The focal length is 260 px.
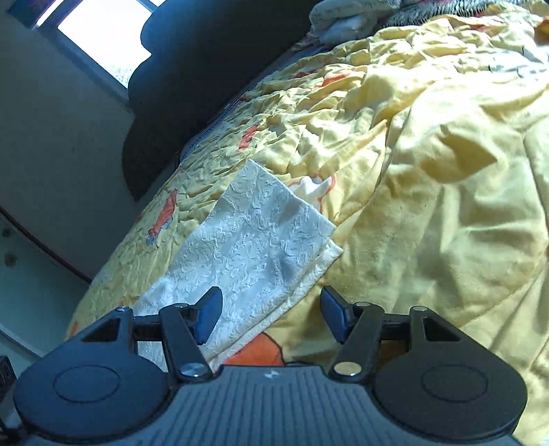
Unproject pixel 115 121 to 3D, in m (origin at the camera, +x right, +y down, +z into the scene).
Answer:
(-0.977, -0.632, 1.318)

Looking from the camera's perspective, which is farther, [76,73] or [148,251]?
[76,73]

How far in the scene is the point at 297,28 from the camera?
142.7cm

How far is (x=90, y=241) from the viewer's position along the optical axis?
4.936 feet

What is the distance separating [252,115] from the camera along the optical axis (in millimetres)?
539

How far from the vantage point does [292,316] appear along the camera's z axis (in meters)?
0.157

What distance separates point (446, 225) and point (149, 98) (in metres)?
1.626

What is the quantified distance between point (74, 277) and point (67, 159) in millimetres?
838

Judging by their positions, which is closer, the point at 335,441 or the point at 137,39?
the point at 335,441

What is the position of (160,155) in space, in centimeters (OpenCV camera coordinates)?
(-69.3, -41.5, 146.6)

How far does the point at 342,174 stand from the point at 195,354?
0.603 feet

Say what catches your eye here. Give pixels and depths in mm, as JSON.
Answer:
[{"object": "pants", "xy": [253, 242], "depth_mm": 223}, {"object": "dark headboard", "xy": [190, 76], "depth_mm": 1343}]

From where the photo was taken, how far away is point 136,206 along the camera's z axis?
60.96 inches

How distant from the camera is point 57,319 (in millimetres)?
1075

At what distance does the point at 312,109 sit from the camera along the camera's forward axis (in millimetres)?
333

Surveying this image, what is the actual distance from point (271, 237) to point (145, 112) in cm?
151.4

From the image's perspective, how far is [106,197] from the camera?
1.451 metres
